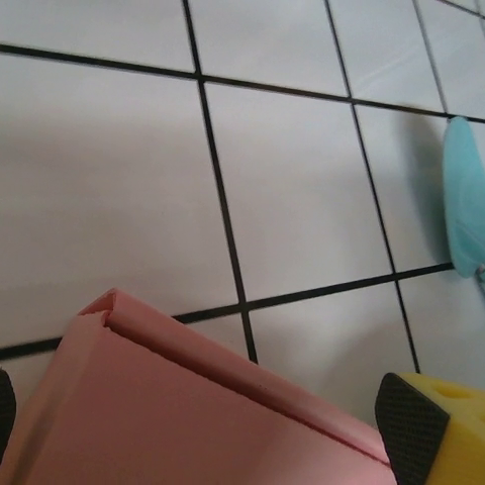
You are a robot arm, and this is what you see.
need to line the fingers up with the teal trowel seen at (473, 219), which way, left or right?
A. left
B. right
B.
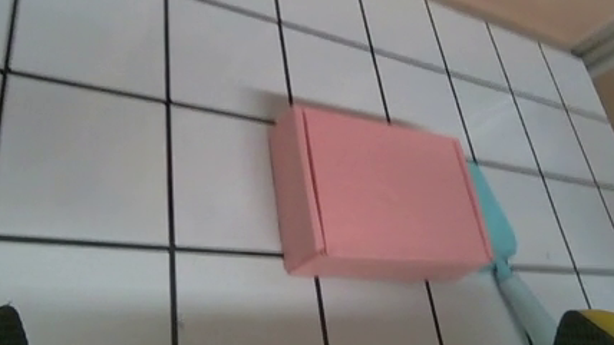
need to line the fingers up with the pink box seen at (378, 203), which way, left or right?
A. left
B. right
B.
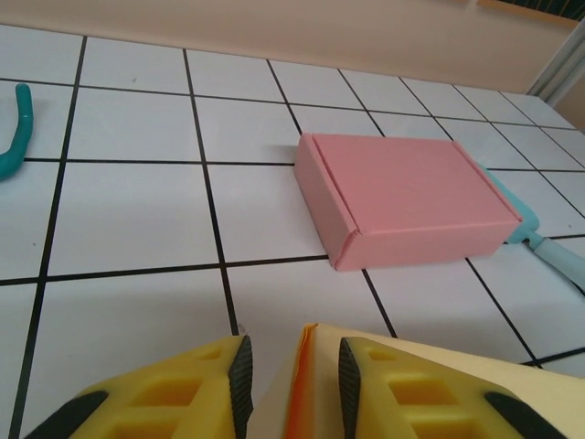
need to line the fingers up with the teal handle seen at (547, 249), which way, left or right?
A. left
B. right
B.
